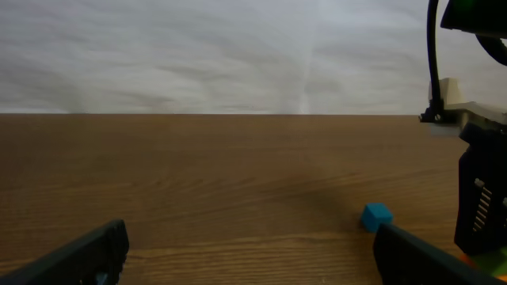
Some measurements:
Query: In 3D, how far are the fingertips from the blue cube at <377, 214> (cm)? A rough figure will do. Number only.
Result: 30
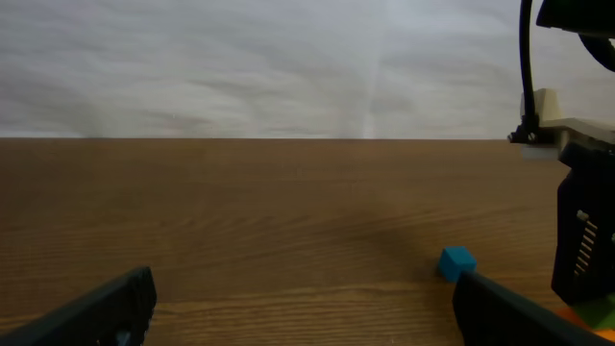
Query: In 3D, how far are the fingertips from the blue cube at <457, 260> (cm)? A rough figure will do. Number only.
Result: 30
